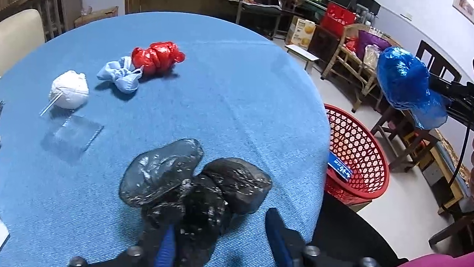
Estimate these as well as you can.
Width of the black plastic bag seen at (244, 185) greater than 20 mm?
yes
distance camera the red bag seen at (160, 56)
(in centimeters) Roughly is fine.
Estimated at 26 cm.
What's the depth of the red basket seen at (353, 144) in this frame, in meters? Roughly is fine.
I'd say 0.42 m.
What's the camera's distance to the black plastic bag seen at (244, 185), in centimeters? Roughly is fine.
Roughly 13 cm from the viewpoint.
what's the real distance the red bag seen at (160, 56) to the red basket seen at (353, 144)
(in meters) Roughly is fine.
Close to 0.46 m.
